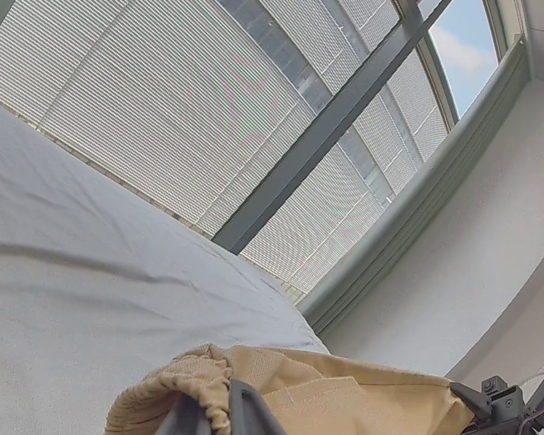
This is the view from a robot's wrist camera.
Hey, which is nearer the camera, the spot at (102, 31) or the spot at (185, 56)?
spot at (102, 31)
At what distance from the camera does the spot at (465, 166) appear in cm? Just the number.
208
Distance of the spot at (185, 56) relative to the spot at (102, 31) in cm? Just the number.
34
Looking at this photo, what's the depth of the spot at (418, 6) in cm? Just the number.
151
